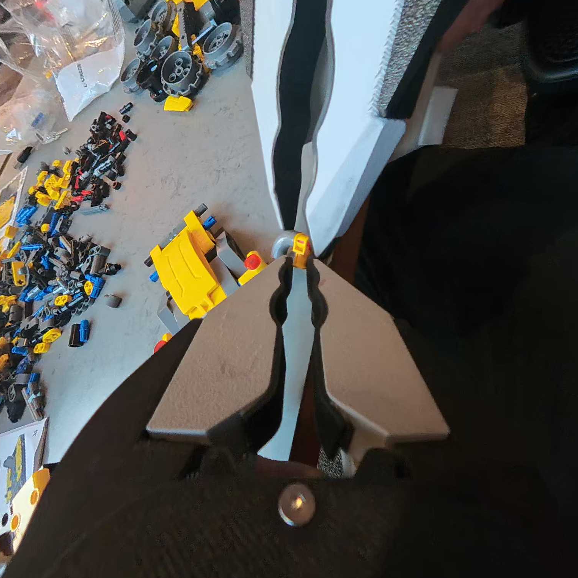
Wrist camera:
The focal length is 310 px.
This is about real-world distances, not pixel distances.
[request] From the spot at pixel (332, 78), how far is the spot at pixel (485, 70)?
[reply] 111.3 cm
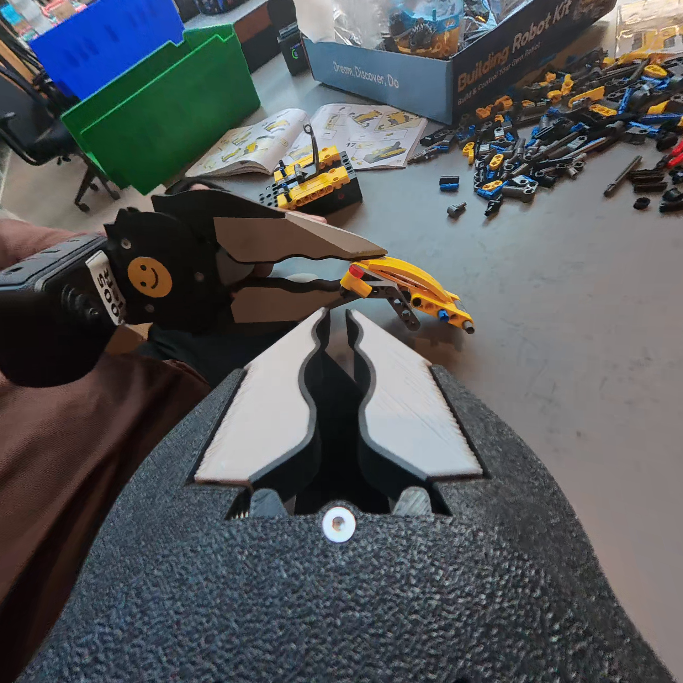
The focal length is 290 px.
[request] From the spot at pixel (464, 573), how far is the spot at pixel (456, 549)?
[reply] 0.3 cm
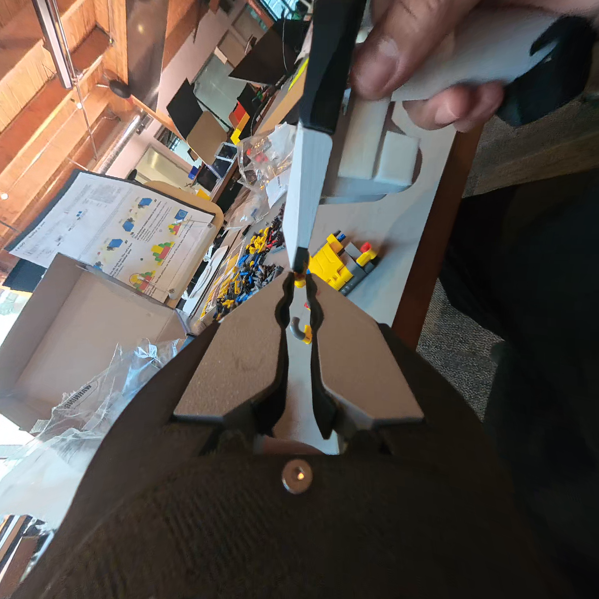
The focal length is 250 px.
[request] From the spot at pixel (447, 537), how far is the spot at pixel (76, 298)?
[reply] 71.4 cm
